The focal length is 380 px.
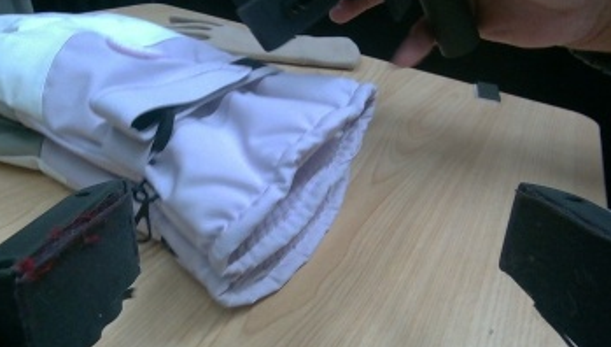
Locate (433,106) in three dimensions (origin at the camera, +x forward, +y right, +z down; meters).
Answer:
(0.352, 0.115, -0.061)

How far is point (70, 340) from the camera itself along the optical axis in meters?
0.063

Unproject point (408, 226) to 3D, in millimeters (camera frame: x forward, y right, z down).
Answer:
(208, 55, 29)

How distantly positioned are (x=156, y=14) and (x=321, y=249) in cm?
48.7

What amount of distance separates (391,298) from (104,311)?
0.125 meters

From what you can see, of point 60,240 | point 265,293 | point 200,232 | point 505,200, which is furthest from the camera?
point 505,200

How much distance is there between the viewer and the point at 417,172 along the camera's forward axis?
25.5cm

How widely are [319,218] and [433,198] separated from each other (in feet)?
0.262

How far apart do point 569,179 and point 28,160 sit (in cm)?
33.9

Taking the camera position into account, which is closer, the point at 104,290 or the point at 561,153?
the point at 104,290

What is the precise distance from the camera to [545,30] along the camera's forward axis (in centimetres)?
19.9

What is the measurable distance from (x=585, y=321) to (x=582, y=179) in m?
0.243

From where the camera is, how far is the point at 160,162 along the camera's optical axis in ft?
0.507

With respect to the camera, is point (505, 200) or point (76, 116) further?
point (505, 200)

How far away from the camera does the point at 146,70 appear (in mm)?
179

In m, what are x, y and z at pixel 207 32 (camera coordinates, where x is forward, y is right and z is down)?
(0.459, -0.120, -0.171)

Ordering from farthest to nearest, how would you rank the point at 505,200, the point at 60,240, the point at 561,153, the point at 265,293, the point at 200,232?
1. the point at 561,153
2. the point at 505,200
3. the point at 265,293
4. the point at 200,232
5. the point at 60,240

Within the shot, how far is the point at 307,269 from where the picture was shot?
6.88 inches

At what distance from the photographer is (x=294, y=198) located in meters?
0.168

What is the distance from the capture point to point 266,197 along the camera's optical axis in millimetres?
141

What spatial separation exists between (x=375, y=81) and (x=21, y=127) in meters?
0.304

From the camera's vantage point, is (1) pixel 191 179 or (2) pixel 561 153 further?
(2) pixel 561 153

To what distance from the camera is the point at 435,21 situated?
207 millimetres
